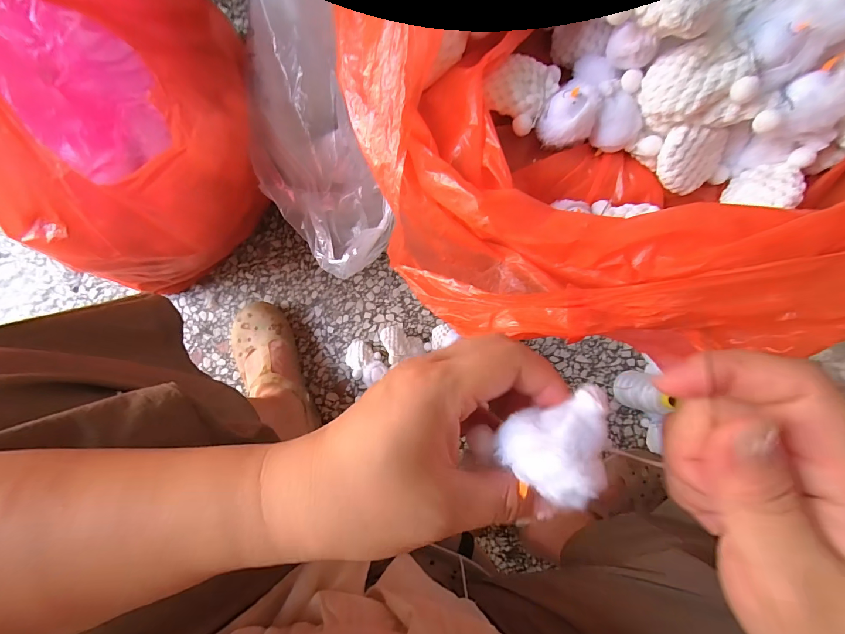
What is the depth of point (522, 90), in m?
0.241
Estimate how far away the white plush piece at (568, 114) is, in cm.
24.8
